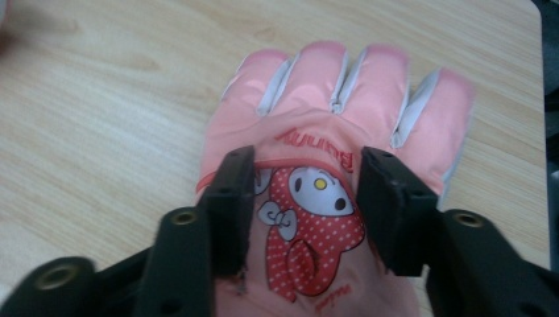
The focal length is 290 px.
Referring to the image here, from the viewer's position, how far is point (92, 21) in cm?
16.0

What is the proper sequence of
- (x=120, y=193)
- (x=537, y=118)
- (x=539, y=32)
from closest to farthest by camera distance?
(x=120, y=193) → (x=537, y=118) → (x=539, y=32)

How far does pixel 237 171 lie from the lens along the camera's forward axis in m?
0.082

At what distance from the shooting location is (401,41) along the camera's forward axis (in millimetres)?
199

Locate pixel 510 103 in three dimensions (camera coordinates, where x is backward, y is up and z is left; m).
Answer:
(-0.189, 0.036, -0.154)

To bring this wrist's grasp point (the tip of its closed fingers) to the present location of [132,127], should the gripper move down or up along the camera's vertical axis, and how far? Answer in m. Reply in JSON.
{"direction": "up", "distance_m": 0.021}

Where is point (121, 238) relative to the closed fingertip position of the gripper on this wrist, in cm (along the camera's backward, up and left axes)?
(0.0, -2.5, 7.1)

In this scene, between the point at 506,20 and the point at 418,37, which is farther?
the point at 506,20

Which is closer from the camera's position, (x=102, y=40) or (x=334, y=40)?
(x=102, y=40)

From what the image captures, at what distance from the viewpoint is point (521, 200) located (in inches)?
6.08

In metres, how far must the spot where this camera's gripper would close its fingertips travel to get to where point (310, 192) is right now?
0.022

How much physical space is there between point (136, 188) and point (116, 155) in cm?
1.9

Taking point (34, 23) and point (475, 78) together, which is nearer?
point (34, 23)

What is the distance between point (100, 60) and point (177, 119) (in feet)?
0.180

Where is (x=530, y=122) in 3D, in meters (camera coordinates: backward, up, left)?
(-0.184, 0.023, -0.163)

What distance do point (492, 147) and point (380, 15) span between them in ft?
0.388

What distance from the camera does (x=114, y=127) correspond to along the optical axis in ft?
0.439

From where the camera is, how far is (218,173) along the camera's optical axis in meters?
0.081

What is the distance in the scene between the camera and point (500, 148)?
0.555 ft

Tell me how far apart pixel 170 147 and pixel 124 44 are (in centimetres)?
7.1

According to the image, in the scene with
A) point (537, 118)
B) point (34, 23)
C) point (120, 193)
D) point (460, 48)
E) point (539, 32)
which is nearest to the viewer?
point (120, 193)

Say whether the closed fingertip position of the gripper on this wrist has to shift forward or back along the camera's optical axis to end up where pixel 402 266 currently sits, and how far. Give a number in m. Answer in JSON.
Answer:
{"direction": "back", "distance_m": 0.037}

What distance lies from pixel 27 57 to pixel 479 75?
0.270 metres

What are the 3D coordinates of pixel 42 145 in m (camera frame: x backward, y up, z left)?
(-0.124, 0.005, 0.103)

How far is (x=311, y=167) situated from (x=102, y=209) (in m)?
0.088

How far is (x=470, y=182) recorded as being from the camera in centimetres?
15.4

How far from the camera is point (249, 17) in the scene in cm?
18.4
